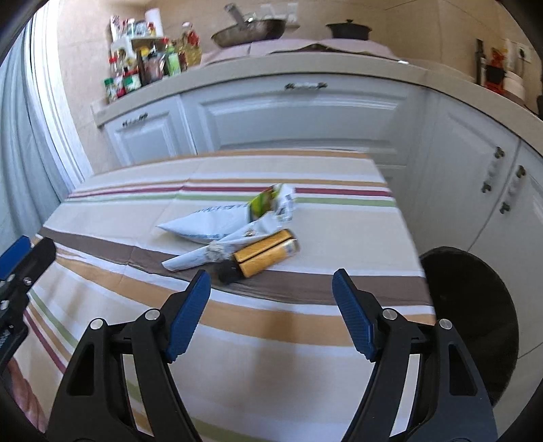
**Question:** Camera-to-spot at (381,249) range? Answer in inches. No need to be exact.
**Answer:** 7

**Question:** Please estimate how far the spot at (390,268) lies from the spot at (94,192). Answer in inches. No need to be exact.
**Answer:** 22

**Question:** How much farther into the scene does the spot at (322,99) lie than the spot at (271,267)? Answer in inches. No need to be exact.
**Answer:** 14

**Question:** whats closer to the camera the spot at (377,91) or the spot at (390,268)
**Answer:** spot at (390,268)

